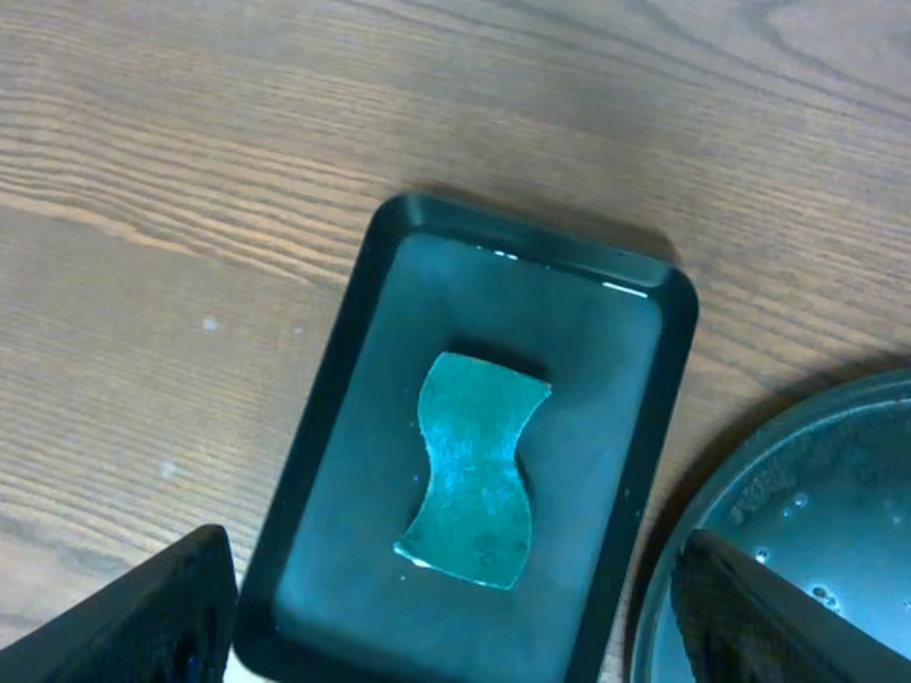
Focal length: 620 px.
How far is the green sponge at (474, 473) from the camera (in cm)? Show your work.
Physical span ≈ 11.4 cm
Endpoints: (458, 576), (492, 363)
Span in pixels = √((492 − 458)² + (576 − 363)²) = 216 px
Depth = focal length × physical span / span in pixels = 620 × 11.4 / 216 = 32.7 cm
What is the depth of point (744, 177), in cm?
38.1
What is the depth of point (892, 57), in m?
0.388
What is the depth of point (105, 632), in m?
0.063
